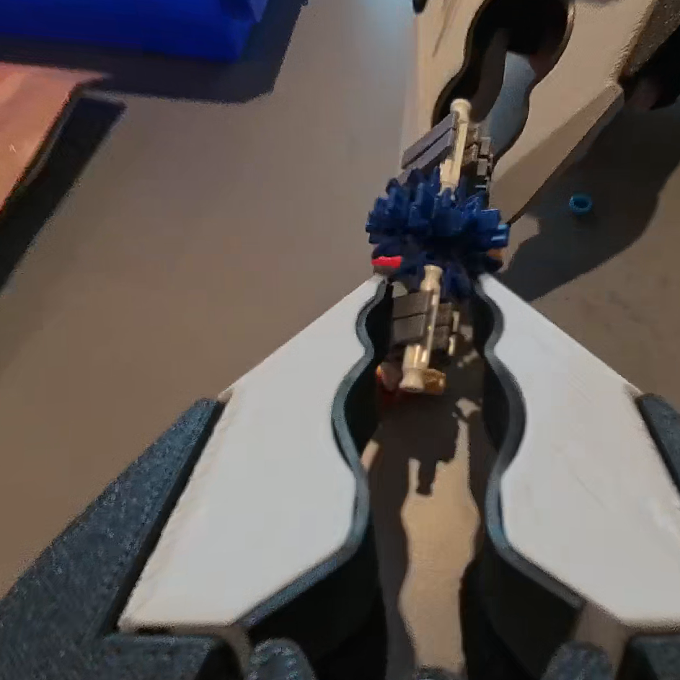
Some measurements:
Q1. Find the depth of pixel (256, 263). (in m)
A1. 0.244 m

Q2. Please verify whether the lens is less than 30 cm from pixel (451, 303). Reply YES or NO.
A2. YES

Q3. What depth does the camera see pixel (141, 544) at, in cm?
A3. 7.6 cm

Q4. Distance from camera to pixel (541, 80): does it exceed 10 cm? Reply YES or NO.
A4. YES

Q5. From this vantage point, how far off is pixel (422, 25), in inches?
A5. 7.4 in

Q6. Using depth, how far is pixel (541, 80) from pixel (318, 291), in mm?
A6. 112 mm

